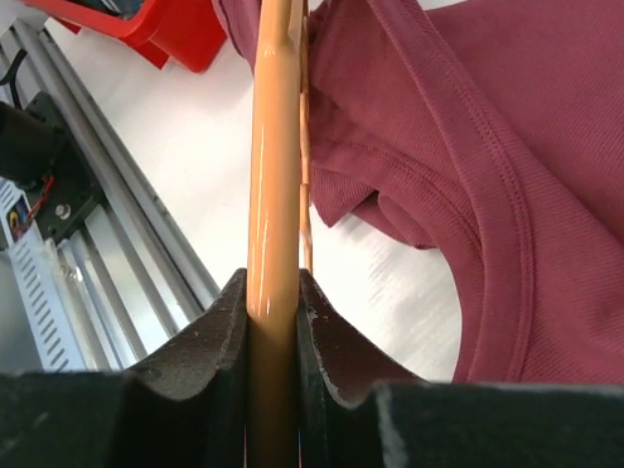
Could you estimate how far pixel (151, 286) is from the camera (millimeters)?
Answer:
Maybe 350 millimeters.
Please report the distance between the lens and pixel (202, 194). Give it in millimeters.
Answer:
Pixel (202, 194) sits about 354 millimeters away.
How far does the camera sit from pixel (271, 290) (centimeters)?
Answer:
The camera is 10.7 centimeters from pixel (271, 290).
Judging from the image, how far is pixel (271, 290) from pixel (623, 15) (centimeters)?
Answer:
Around 20.4 centimeters, point to point.
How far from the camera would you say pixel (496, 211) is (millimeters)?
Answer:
Close to 210 millimeters.
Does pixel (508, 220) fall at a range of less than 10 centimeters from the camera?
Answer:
No.
